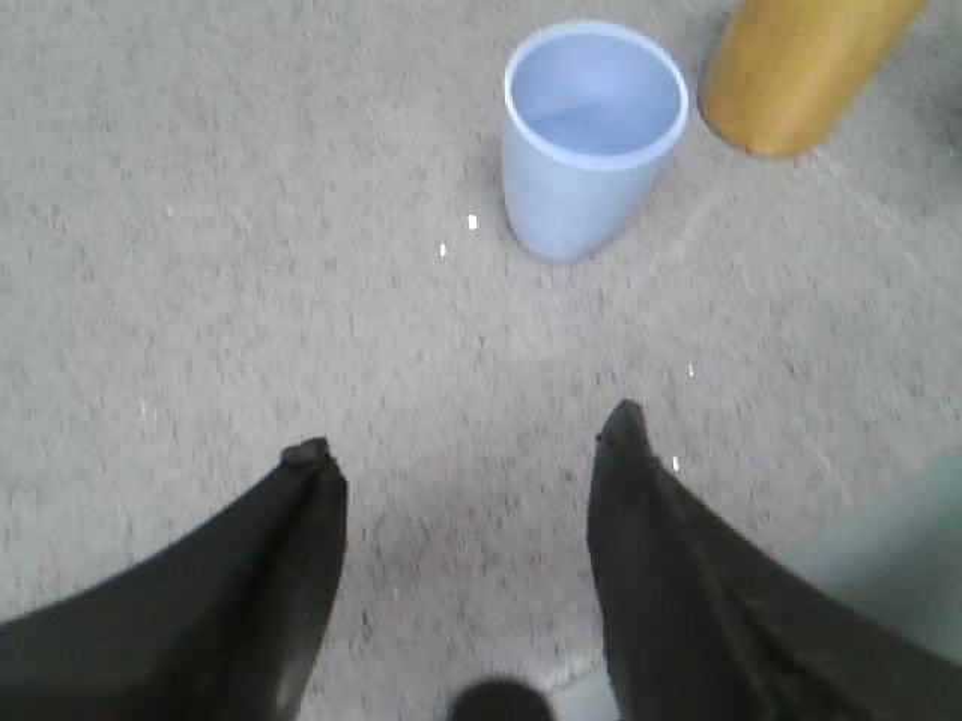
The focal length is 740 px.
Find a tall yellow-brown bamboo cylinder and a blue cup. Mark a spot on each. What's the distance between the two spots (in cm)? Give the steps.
Tall yellow-brown bamboo cylinder: at (792, 60), depth: about 37.5 cm
Blue cup: at (595, 93), depth: about 35.5 cm
Difference across the image: about 10.4 cm
Depth difference = 37.5 - 35.5 = 2.0 cm
Total distance = sqrt(difference across the image^2 + depth difference^2) = sqrt(10.4^2 + 2.0^2) = 10.6 cm
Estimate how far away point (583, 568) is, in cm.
33.0
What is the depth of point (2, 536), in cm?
32.5
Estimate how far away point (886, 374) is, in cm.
37.8
